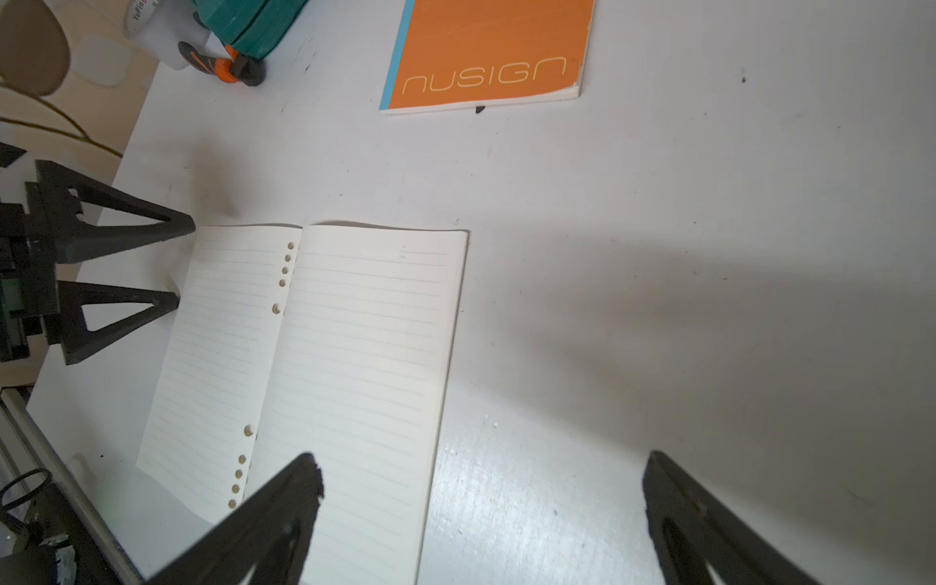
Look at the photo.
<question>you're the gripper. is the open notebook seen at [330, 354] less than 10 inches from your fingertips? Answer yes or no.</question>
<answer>Yes.</answer>
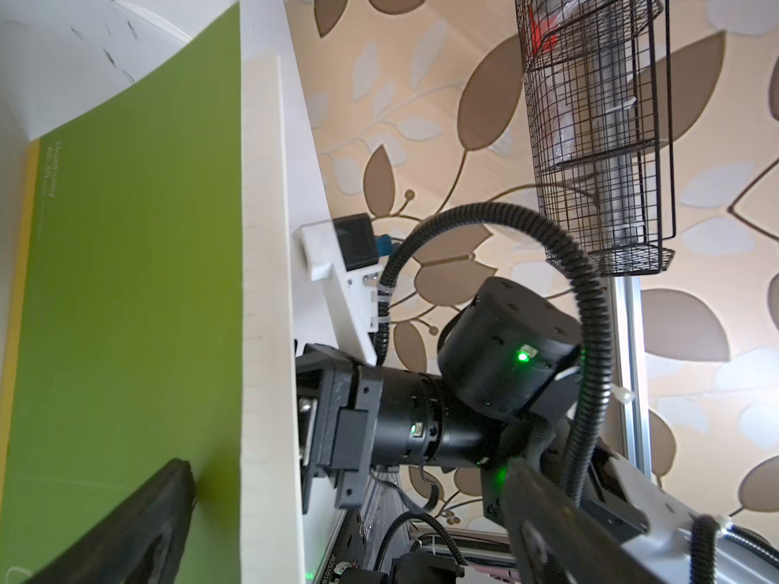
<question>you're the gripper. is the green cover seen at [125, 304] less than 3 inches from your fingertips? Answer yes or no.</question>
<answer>No.</answer>
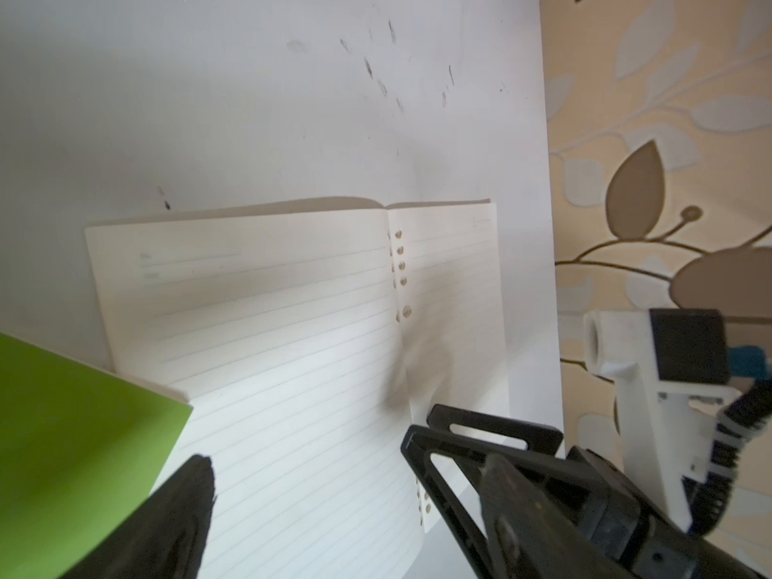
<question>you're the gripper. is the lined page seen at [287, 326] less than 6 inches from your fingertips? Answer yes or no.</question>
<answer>Yes.</answer>
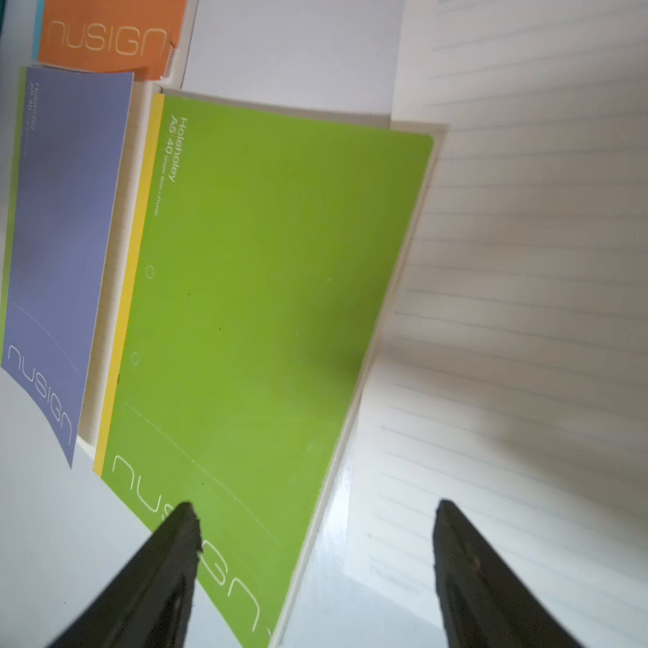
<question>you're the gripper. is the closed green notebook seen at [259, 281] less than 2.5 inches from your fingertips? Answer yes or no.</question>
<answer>No.</answer>
